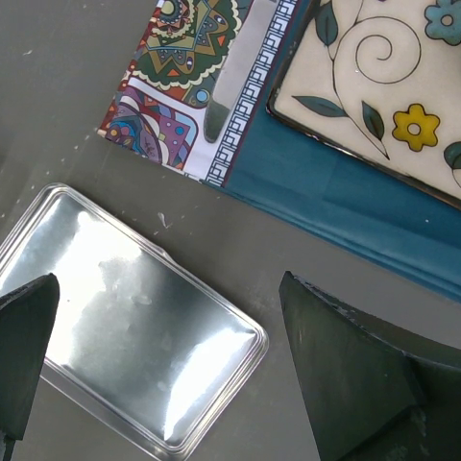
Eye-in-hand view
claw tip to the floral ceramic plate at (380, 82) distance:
21.9 centimetres
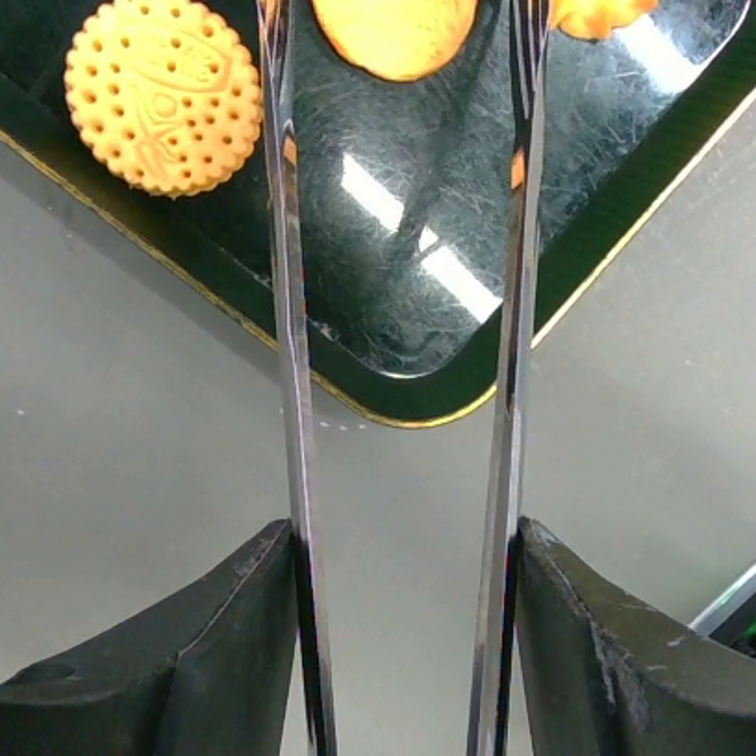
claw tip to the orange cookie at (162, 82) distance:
13.0 centimetres
